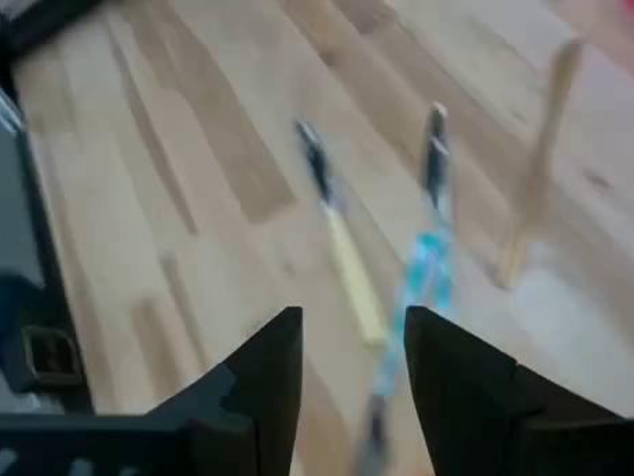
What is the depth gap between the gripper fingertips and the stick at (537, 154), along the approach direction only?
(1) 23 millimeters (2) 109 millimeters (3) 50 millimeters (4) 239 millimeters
(4) 239 millimeters

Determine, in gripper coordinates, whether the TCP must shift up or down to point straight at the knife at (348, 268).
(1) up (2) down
(2) down

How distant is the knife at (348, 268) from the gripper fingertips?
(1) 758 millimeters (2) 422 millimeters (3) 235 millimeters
(3) 235 millimeters

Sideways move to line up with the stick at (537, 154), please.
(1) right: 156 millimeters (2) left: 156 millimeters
(1) right: 156 millimeters

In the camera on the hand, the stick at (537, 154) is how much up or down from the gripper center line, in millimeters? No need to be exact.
Up: 6 millimeters.

